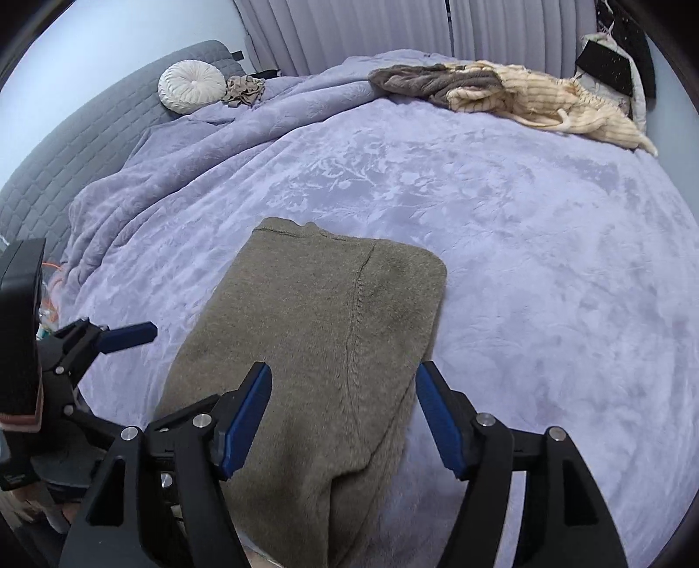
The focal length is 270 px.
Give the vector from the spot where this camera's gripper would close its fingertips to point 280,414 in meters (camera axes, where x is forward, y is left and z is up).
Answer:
(0.028, 0.041, -0.037)

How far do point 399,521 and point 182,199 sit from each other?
61.3 cm

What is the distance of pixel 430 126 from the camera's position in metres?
0.423

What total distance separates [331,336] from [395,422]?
7.5 centimetres

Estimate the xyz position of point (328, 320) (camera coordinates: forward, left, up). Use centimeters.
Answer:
(19.8, 1.1, -1.6)

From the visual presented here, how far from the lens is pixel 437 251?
0.867 feet

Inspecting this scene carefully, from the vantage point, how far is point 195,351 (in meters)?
0.199

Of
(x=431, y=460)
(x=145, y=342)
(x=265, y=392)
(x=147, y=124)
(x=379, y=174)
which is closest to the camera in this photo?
(x=265, y=392)

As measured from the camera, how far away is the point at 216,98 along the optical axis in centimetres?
92.5

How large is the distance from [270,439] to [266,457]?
0.040ft

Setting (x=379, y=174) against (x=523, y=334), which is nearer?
(x=523, y=334)

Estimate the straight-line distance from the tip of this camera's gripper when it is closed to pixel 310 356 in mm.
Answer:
57

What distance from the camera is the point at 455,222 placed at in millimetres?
283

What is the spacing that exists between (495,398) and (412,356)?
0.080 m

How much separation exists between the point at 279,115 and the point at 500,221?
54.2cm

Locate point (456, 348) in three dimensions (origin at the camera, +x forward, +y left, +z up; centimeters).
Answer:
(19.7, -9.0, -4.0)

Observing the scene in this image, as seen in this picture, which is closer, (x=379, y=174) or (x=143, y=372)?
(x=143, y=372)

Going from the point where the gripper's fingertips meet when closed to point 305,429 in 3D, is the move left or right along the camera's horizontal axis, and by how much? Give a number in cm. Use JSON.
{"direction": "left", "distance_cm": 2.3}

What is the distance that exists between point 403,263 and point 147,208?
591 mm

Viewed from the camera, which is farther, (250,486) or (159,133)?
(159,133)

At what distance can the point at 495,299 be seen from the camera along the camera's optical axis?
0.213 meters

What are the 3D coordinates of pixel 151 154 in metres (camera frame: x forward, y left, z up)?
(0.737, 0.744, 0.560)

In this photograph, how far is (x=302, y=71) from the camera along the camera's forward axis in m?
1.465

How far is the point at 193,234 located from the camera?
1.277 ft

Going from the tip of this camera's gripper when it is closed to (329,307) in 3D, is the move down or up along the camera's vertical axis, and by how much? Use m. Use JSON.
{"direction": "up", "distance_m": 0.029}

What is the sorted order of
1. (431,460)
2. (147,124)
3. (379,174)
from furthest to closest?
(147,124) → (379,174) → (431,460)

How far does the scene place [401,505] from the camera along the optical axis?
141mm
